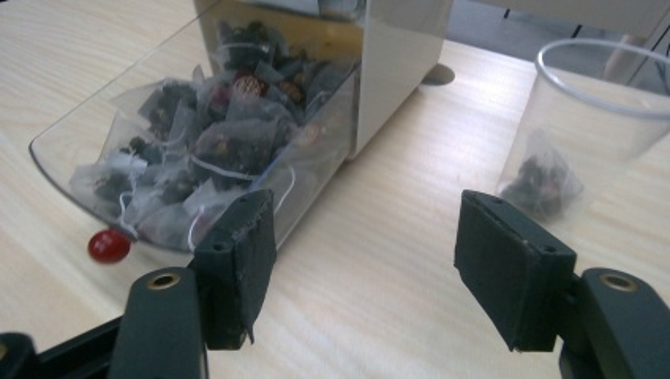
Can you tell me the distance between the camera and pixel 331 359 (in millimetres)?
162

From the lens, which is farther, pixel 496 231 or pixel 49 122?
pixel 49 122

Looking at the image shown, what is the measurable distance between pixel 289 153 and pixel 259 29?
0.104 meters

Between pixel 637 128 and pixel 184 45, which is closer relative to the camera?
pixel 637 128

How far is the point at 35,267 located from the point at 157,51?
0.142 metres

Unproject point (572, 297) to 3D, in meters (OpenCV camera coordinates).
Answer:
(0.046, 0.021, 0.066)

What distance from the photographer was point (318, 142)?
0.177 metres

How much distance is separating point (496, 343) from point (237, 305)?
0.483ft

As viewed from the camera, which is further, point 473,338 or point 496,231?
point 473,338

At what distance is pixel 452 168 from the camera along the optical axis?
0.811 feet

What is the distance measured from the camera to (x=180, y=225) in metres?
0.146

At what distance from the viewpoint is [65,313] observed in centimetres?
17.5

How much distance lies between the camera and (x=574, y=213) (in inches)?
7.93

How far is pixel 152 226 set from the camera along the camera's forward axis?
0.148 metres

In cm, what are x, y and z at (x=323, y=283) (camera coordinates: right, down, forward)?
(-0.6, 5.1, 18.7)

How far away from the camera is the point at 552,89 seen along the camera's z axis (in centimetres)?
15.6

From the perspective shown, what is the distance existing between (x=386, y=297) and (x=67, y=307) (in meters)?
0.167

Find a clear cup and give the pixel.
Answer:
(596, 125)
